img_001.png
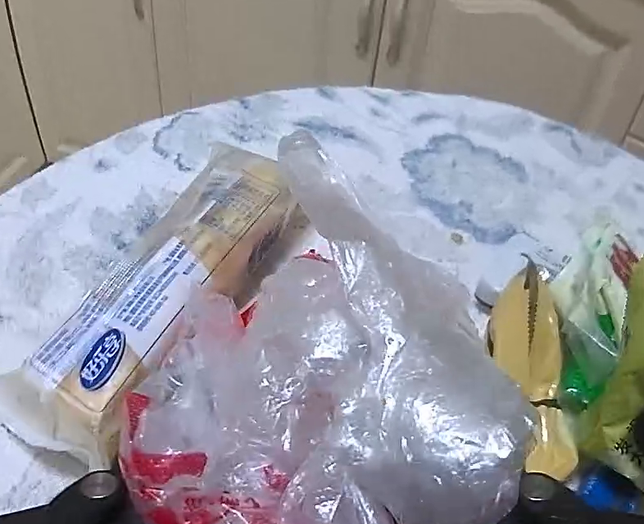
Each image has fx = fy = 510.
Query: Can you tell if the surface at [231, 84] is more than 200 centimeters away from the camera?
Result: no
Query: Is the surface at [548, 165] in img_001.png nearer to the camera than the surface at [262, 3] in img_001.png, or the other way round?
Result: the surface at [548, 165] in img_001.png
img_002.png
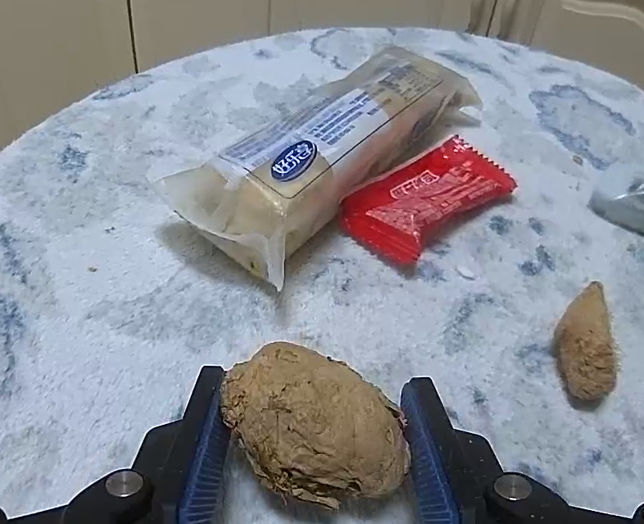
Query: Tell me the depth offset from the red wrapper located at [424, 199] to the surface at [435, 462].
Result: -7.2 centimeters
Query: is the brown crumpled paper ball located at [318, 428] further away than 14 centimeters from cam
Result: no
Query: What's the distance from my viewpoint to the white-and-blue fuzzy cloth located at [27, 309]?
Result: 12.6 centimeters
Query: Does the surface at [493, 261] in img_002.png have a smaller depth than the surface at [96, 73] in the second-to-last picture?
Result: yes
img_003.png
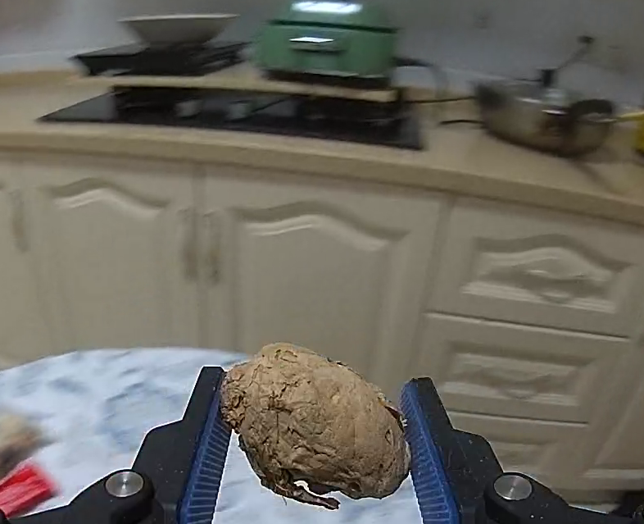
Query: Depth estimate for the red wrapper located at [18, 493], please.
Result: 25.4 centimeters
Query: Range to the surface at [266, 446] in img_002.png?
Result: 9.5 centimeters
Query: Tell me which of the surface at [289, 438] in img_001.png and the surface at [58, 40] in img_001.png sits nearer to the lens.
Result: the surface at [289, 438] in img_001.png
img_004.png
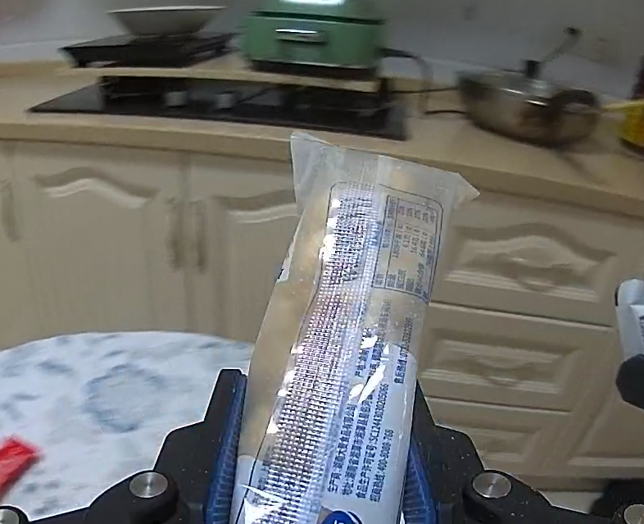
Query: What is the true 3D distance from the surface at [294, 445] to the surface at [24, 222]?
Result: 103.7 centimeters
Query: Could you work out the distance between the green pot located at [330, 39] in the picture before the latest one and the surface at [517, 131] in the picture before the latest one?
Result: 39.8 centimeters
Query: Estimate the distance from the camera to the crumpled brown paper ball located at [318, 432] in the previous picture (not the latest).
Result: 10.0 centimeters
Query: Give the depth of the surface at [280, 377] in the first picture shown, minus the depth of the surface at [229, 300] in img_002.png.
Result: -4.6 centimeters
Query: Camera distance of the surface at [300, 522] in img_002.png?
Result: 9.9 centimeters
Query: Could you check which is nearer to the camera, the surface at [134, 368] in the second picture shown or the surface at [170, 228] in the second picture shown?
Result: the surface at [134, 368] in the second picture shown
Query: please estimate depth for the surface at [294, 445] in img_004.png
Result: 9.0 centimeters
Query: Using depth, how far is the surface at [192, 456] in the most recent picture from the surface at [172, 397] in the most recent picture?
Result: 26.5 centimeters
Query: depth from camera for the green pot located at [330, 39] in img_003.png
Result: 80.6 centimeters
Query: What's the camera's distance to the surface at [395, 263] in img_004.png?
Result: 11.2 centimeters
